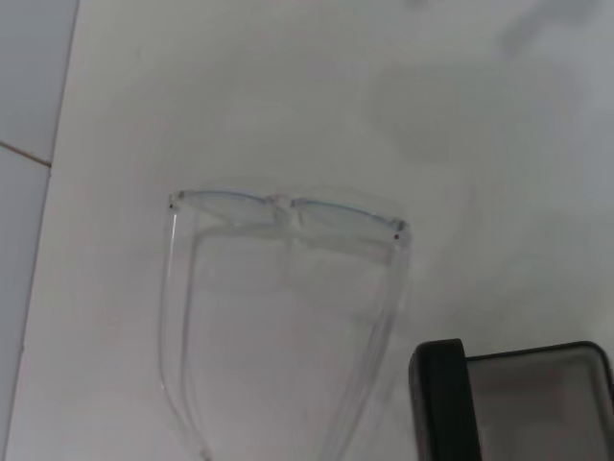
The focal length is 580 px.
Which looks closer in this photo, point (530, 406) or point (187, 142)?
point (530, 406)

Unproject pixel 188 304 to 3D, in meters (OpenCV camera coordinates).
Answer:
(-0.070, 0.045, 0.366)

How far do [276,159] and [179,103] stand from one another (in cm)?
10.2

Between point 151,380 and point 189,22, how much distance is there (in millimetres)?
259

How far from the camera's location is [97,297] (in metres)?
0.405

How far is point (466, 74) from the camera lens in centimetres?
31.7

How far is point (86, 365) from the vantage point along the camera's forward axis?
1.289 ft

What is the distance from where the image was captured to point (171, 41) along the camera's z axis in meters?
0.442

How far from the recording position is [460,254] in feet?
0.956

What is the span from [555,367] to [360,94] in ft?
0.601

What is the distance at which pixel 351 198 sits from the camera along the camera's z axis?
12.98 inches

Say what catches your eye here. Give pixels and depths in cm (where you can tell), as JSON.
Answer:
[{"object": "black glasses case", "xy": [518, 404]}, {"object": "clear glasses", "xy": [281, 203]}, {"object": "table", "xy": [479, 114], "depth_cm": 30.7}]

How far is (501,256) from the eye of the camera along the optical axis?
0.281m

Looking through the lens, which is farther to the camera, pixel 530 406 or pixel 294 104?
pixel 294 104

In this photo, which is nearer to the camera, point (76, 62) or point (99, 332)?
point (99, 332)

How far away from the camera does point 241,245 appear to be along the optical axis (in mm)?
358

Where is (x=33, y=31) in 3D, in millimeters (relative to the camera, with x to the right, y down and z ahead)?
(-208, -157, 459)

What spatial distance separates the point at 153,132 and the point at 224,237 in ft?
0.366
